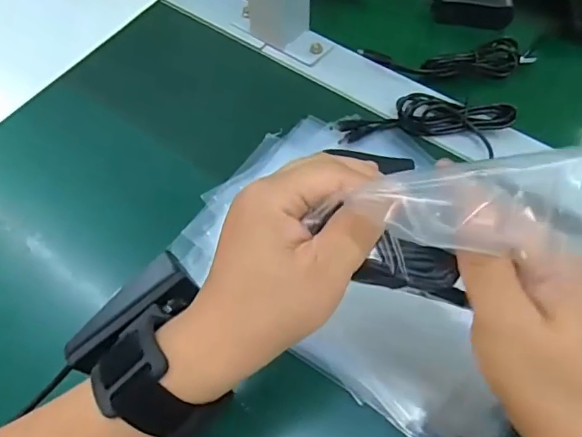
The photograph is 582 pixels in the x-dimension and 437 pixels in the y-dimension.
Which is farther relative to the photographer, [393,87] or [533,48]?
[533,48]

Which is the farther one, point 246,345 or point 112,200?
point 112,200

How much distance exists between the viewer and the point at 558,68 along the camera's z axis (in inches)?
19.82

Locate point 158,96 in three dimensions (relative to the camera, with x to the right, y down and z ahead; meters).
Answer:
(-0.139, -0.128, 0.538)

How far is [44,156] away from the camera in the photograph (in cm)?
47.5

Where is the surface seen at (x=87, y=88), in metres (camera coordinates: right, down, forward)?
(-0.192, -0.123, 0.486)

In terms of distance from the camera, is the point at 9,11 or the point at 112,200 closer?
the point at 112,200

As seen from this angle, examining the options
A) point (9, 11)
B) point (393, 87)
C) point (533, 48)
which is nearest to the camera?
point (393, 87)

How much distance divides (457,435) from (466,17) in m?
0.39

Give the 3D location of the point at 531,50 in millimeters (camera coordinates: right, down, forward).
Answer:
(232, -162, 489)

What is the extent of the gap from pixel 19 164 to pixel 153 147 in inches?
5.21

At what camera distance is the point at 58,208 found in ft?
1.63

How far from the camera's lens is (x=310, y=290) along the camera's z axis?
0.21m

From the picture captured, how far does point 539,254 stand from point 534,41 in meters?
0.36

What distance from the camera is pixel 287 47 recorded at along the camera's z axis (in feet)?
1.54

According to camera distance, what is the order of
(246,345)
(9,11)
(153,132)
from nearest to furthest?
(246,345), (153,132), (9,11)

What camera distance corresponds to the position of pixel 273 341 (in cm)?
21.6

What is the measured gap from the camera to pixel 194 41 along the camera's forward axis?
0.54 meters

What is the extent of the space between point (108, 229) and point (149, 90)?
15.0 centimetres

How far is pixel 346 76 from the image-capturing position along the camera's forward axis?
17.97 inches

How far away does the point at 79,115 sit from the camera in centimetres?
48.8

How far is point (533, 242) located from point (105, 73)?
1.401 feet

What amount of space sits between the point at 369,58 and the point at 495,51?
116mm
